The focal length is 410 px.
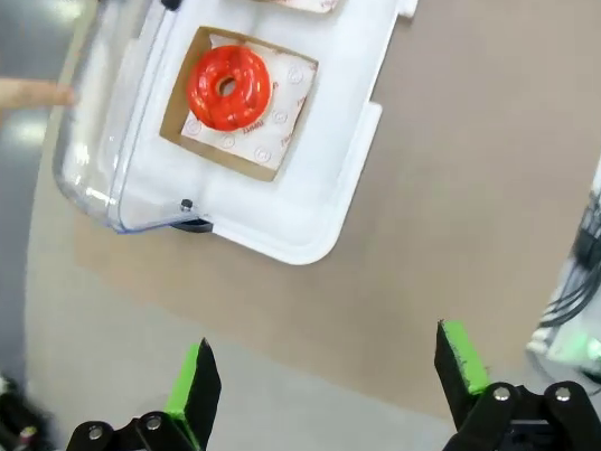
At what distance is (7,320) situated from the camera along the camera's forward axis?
5.842ft

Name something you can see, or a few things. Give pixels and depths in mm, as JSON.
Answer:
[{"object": "red donut", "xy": [229, 87], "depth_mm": 415}]

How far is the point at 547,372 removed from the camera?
0.524m

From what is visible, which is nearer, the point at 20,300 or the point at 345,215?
the point at 345,215

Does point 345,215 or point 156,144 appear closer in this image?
point 345,215

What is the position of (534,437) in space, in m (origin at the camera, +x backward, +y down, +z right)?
(-0.088, 0.058, 0.064)

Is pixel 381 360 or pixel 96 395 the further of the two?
pixel 96 395

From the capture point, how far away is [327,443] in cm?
119.9

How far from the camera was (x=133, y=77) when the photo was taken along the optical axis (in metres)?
0.254

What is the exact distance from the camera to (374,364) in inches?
17.53

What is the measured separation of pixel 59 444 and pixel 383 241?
2.524 meters

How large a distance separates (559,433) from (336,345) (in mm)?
382

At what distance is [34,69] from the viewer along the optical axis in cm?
150.3

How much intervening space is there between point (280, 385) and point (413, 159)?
99.5cm

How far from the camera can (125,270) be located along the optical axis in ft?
1.628

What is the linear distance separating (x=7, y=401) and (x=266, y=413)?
1859 mm

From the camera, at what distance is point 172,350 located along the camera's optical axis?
1502 millimetres

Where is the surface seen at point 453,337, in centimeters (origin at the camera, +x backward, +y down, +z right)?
(-12.6, 3.7, 5.1)
